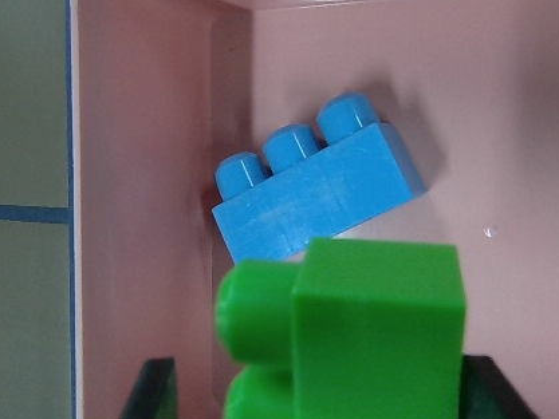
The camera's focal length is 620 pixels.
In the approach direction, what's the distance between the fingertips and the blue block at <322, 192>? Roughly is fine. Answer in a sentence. The axial distance from the jaws to the blue block at <322, 192> is 5 in.
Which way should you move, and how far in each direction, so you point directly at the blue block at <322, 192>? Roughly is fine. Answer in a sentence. Relative to where the gripper currently aims, the blue block at <322, 192> lies 0 in right and 1 in up.
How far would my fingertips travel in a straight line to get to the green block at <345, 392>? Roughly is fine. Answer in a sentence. Right now, the green block at <345, 392> is 1 in from the gripper tips.
